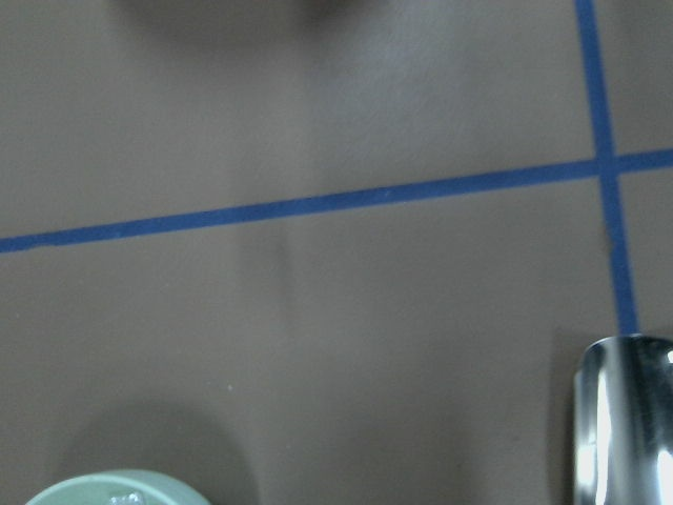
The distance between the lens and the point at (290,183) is 11 inches.
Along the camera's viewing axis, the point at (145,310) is 12 inches out.
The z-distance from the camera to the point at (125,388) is 12 inches.
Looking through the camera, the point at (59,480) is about 12 inches away.
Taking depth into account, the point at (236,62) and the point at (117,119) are 3 inches apart.
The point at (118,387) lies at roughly 12 inches from the camera.
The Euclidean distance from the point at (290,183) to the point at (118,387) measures 6 inches.
